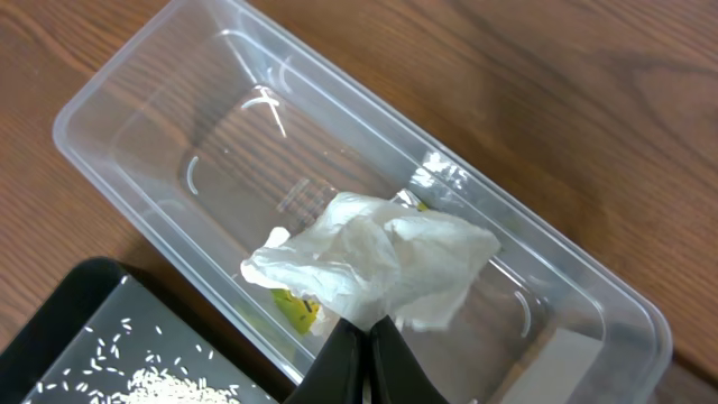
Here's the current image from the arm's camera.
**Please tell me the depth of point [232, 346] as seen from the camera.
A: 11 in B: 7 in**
A: 11 in

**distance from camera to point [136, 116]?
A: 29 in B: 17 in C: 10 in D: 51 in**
C: 10 in

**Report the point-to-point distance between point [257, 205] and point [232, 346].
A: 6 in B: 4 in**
B: 4 in

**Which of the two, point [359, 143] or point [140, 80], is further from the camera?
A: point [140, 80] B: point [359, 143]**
B: point [359, 143]

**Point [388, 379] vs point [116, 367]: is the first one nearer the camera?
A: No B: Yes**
B: Yes

